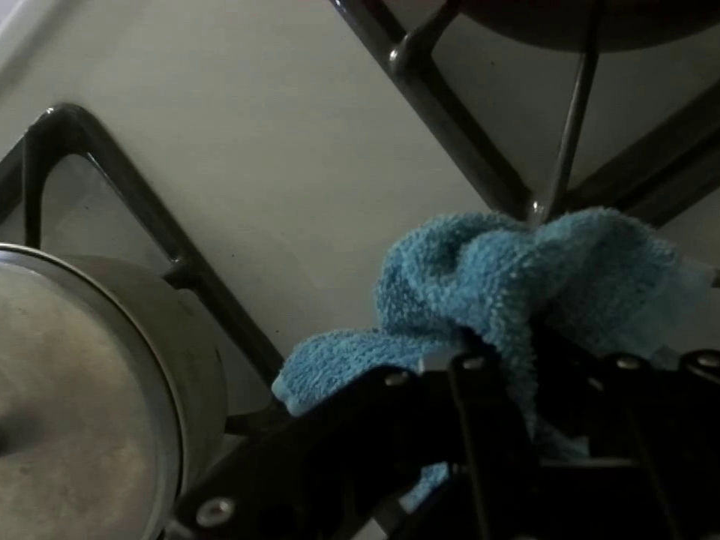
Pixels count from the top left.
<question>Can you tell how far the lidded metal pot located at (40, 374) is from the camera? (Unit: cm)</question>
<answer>22.7 cm</answer>
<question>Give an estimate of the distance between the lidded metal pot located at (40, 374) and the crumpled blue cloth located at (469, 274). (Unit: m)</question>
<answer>0.181 m</answer>
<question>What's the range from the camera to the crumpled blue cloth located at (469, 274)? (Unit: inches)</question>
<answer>5.6 in</answer>
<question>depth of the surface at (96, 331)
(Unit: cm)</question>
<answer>22.2 cm</answer>
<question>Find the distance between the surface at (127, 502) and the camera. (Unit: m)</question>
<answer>0.228 m</answer>
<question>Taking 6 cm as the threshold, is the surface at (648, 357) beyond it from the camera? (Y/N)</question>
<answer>Y</answer>
